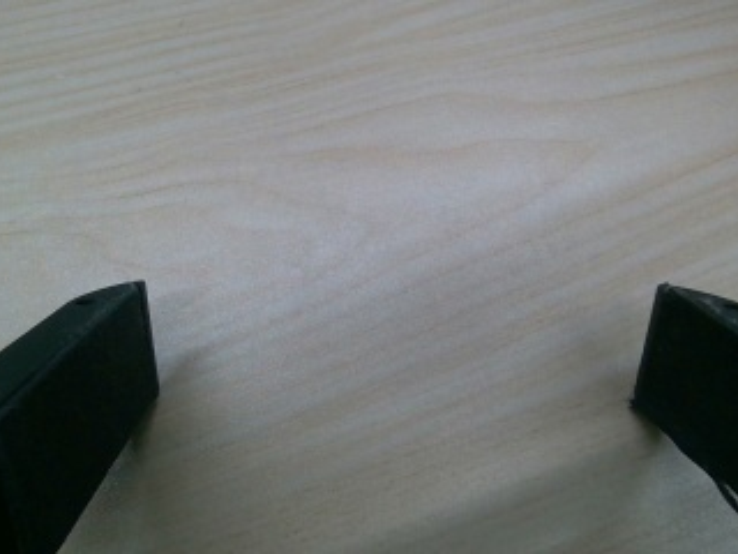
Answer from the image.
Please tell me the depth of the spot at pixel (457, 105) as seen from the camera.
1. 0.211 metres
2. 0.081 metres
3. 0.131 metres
3. 0.131 metres
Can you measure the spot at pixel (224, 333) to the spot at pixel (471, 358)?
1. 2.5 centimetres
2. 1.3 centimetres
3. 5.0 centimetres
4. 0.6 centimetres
3. 5.0 centimetres
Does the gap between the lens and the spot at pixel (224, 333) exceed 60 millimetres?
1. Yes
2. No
1. Yes
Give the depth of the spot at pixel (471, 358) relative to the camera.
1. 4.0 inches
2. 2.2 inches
1. 4.0 inches
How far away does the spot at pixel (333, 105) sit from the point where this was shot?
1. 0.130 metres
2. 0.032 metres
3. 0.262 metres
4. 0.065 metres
1. 0.130 metres
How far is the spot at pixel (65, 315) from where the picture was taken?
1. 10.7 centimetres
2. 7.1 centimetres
2. 7.1 centimetres
